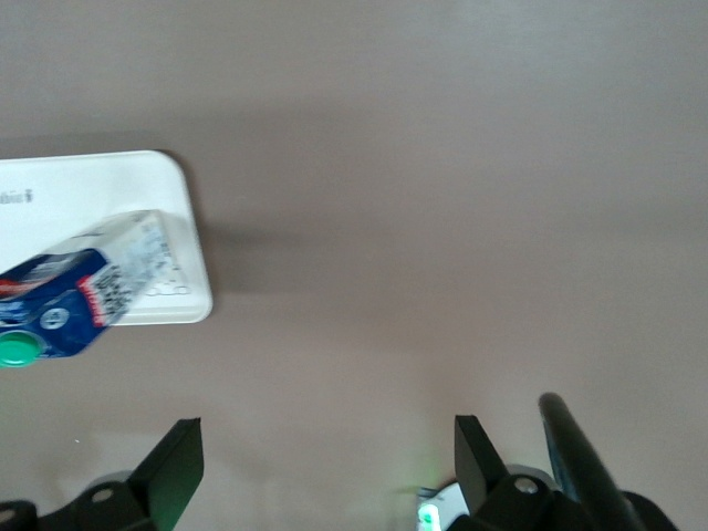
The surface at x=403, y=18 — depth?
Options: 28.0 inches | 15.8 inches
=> 15.8 inches
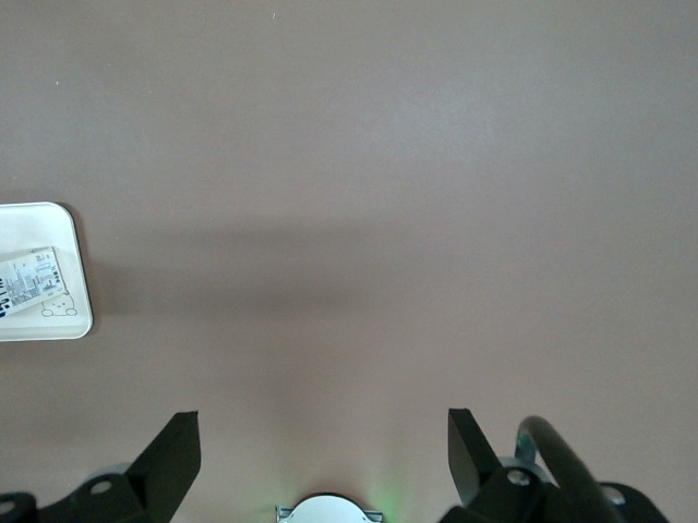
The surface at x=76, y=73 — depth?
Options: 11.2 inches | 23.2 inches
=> 23.2 inches
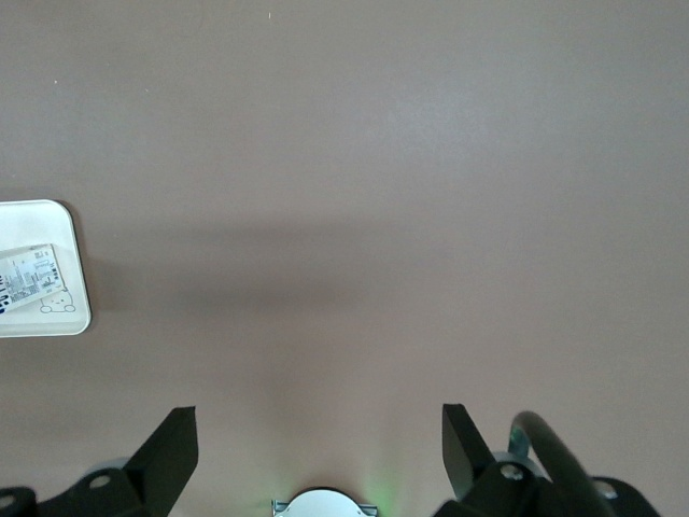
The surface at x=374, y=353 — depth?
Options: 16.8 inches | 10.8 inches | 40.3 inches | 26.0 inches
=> 26.0 inches
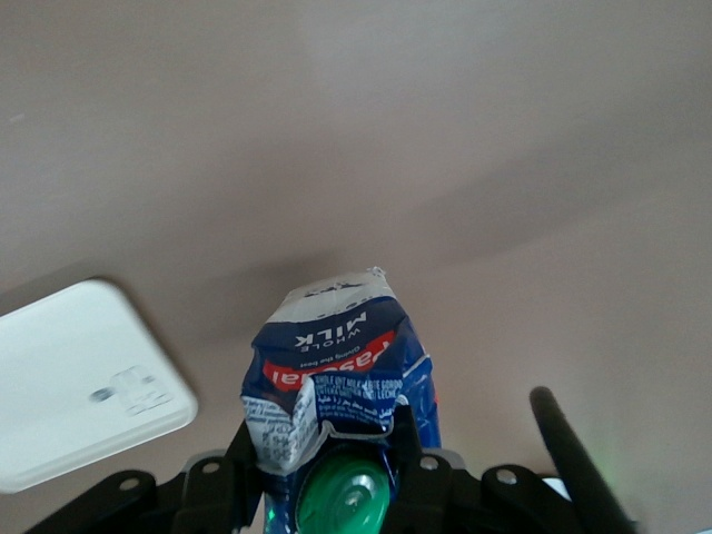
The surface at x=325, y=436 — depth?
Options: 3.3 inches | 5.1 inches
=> 5.1 inches
